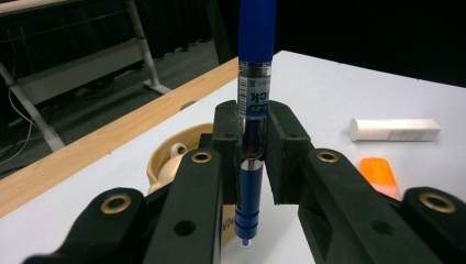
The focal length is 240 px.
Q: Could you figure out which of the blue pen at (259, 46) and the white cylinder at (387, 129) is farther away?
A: Probably the white cylinder.
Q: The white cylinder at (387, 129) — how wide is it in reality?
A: Roughly 0.024 m.
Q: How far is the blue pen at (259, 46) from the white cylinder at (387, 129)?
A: Just about 0.250 m.
